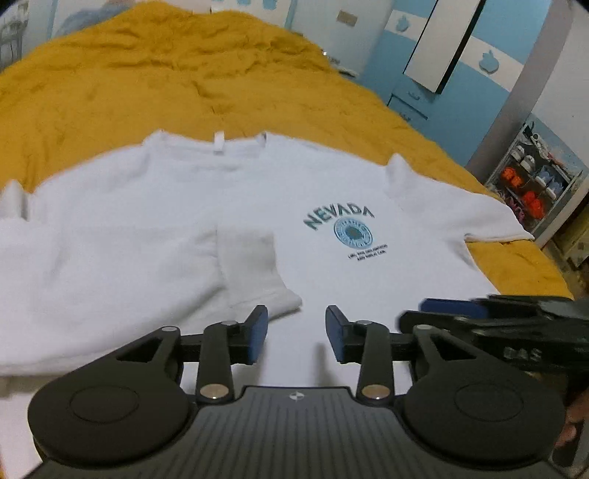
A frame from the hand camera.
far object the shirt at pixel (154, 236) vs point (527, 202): point (527, 202)
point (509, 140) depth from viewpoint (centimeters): 135.2
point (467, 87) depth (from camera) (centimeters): 122.1
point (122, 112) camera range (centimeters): 37.5
